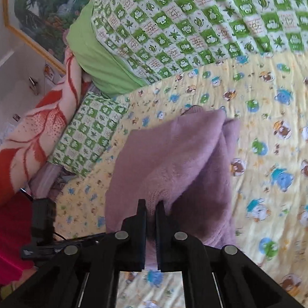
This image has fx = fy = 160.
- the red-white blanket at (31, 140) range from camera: 552 mm.
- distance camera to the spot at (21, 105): 2226 mm.
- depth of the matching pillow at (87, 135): 599 mm.
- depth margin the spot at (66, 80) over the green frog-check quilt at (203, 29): 305 mm.
